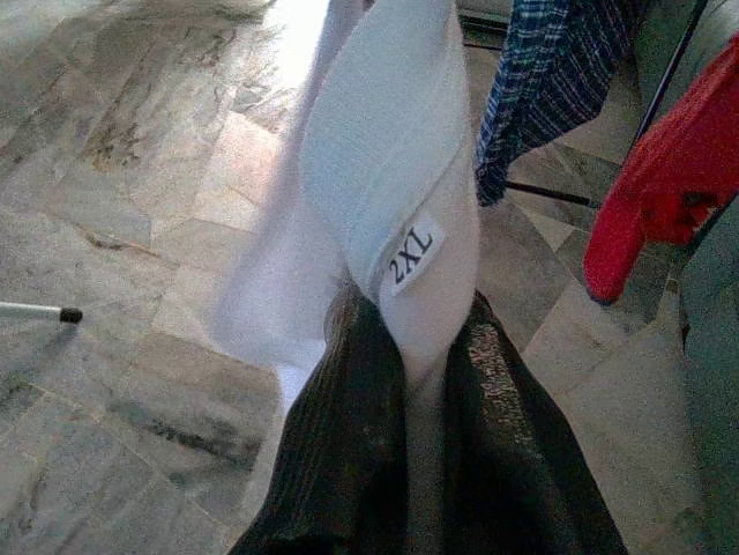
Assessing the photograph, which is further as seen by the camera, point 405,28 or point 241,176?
point 241,176

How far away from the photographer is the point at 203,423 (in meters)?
0.709

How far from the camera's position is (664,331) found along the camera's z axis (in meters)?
0.853

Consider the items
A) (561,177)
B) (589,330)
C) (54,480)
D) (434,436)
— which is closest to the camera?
(434,436)

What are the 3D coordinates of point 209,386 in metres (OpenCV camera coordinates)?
(-0.254, 0.188, 0.747)

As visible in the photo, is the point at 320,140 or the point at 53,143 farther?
the point at 53,143

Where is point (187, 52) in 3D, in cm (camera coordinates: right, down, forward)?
(-51.4, -62.3, 132.7)

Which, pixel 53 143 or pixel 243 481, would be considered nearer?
pixel 243 481

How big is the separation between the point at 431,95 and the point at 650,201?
0.515 meters

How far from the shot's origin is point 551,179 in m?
1.103

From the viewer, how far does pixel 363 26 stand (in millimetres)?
67

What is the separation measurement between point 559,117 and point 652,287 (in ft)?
1.870

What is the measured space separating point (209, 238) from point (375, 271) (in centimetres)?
91.6

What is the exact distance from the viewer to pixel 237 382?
754 mm

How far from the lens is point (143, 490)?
647 mm

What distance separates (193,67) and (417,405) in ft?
4.712

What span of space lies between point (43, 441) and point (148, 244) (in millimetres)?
380

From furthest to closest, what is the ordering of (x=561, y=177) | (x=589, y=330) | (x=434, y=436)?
1. (x=561, y=177)
2. (x=589, y=330)
3. (x=434, y=436)

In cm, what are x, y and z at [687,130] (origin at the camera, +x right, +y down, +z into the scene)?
(28.8, -12.5, 41.2)

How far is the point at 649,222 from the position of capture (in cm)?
51.0

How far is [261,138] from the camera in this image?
1.125m

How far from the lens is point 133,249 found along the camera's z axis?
2.938 ft

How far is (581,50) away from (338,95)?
18.42 inches
